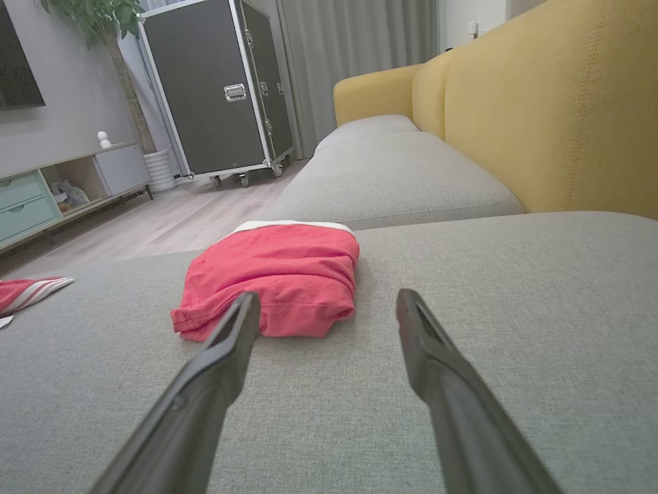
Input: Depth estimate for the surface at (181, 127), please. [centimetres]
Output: approximately 273.7 cm
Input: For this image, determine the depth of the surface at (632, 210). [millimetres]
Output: approximately 556 mm
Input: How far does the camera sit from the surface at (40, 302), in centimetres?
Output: approximately 43.4 cm
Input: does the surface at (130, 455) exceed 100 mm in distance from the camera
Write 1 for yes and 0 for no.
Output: 0
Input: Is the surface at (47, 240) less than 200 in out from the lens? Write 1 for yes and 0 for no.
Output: 1
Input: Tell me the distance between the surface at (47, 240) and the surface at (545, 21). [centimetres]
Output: approximately 296.7 cm
